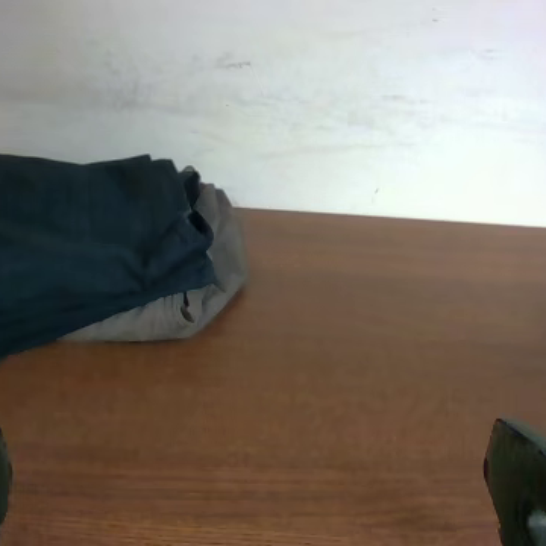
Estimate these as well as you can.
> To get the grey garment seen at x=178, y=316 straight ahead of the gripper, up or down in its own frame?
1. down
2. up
1
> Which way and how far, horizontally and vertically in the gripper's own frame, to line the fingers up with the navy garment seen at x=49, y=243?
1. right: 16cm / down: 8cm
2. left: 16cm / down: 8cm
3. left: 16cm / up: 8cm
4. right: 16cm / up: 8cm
2
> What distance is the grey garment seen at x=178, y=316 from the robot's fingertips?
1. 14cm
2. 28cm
2
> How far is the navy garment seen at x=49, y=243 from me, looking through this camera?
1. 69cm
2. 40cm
2
